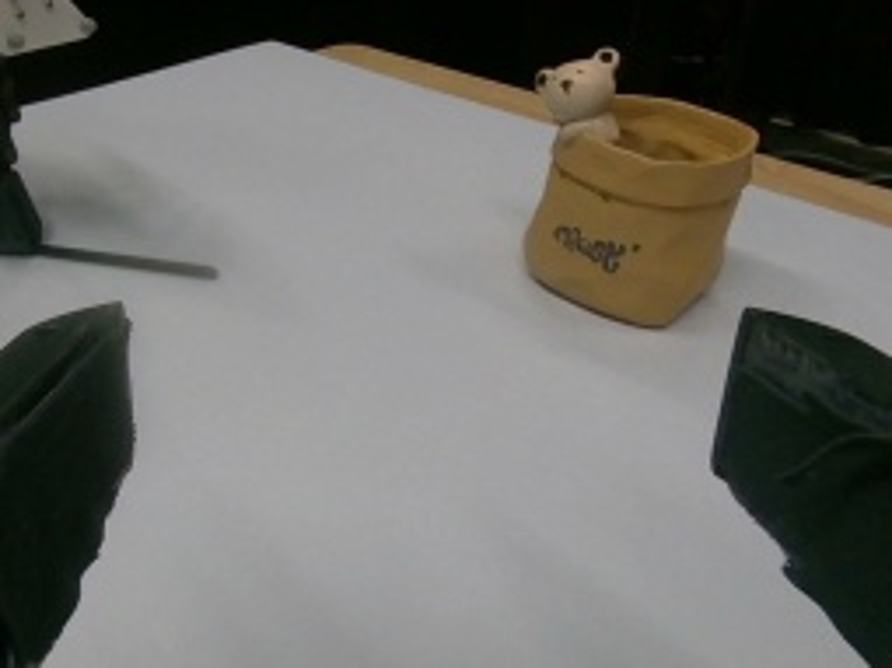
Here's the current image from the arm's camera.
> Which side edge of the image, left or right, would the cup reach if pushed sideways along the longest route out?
Left
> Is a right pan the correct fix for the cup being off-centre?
Yes
